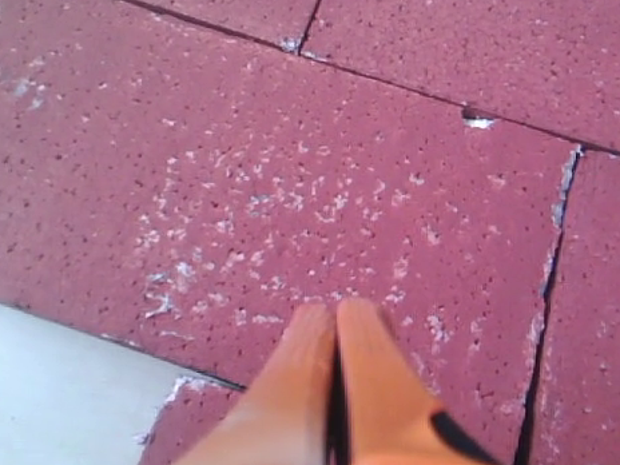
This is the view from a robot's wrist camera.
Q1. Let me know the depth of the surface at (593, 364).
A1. 217 millimetres

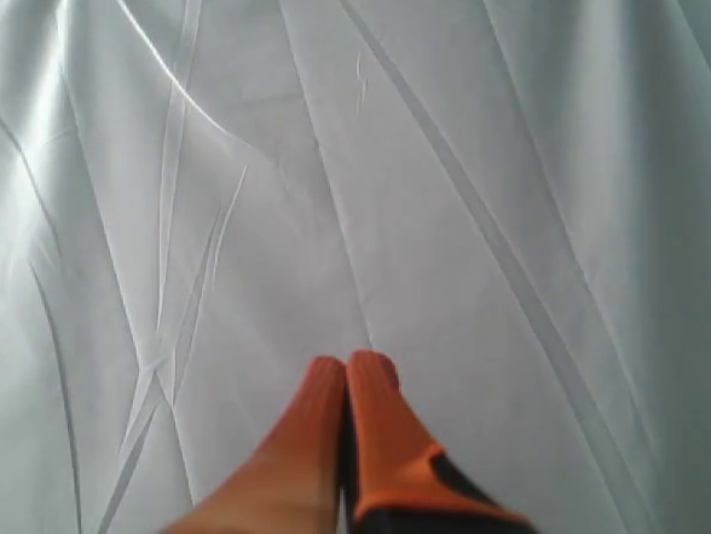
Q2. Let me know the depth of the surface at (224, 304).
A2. 721 millimetres

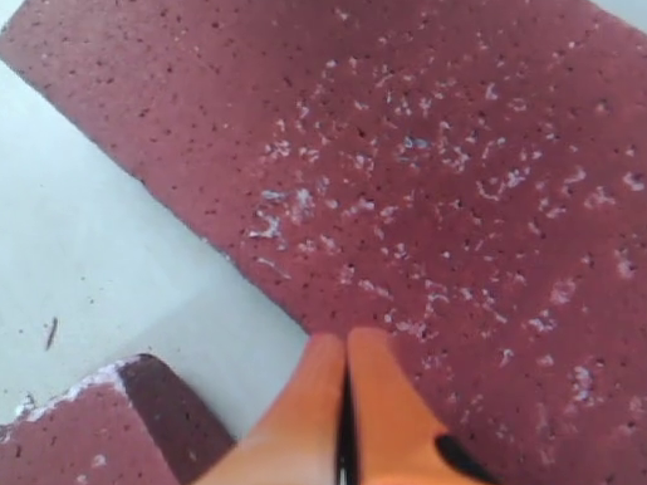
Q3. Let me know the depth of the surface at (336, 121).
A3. 175 millimetres

